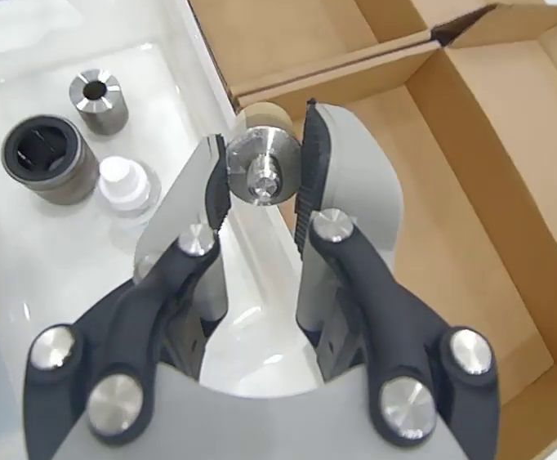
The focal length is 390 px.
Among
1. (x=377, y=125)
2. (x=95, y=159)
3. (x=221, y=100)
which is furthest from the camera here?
(x=377, y=125)

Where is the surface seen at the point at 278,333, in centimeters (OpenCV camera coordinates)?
(-0.2, 8.1, 34.0)

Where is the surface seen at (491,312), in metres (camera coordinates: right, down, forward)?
(0.196, 0.076, 0.380)

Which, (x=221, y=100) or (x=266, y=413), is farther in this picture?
(x=221, y=100)

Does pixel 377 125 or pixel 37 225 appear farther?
pixel 377 125

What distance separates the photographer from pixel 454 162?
1.269ft

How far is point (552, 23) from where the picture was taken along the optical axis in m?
0.40

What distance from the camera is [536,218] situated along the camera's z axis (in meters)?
0.34

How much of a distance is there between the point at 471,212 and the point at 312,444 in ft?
1.25

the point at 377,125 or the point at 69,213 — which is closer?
the point at 69,213

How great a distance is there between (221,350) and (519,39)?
17.55 inches

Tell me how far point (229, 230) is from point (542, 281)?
11.21 inches

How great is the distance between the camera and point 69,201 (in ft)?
1.00

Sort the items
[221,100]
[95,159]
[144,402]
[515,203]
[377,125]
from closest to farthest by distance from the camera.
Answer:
[144,402] → [221,100] → [95,159] → [515,203] → [377,125]

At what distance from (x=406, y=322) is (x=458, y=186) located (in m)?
0.36

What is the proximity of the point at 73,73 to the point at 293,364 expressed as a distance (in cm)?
31.5

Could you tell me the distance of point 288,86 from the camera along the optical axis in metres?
0.30

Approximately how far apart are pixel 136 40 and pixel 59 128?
13.6 centimetres

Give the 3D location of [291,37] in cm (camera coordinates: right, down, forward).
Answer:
(1.2, -20.0, 37.6)

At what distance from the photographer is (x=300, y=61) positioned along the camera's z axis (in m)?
0.37

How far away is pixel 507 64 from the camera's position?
14.80 inches

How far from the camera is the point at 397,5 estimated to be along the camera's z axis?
1.159ft

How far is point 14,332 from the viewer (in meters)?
0.30
